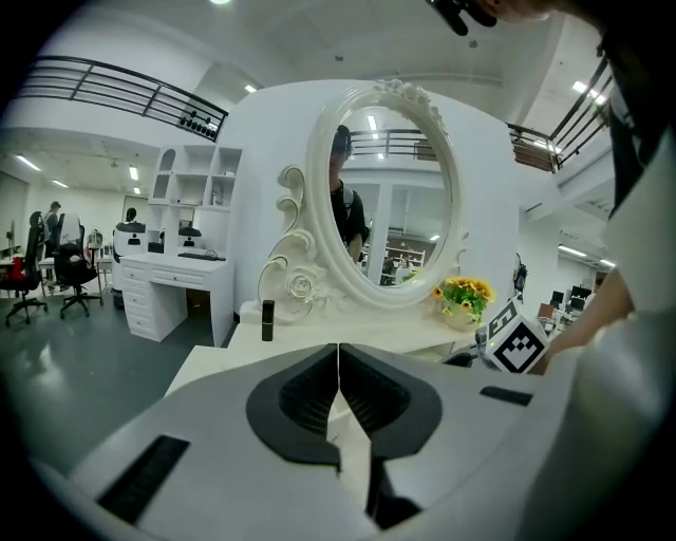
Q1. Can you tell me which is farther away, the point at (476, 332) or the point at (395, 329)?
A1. The more distant is the point at (395, 329).

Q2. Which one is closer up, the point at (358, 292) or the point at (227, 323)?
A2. the point at (358, 292)

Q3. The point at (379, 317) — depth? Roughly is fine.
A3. Approximately 16 inches.

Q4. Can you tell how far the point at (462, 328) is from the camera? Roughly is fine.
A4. About 15 inches.

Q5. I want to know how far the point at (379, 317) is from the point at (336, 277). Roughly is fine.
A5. Roughly 7 inches in a straight line.

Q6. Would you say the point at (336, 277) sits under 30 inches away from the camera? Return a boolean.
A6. True

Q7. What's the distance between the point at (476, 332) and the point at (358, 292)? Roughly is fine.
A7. I'd say 10 inches.

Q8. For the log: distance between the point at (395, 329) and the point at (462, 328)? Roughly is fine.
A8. That's roughly 8 inches.

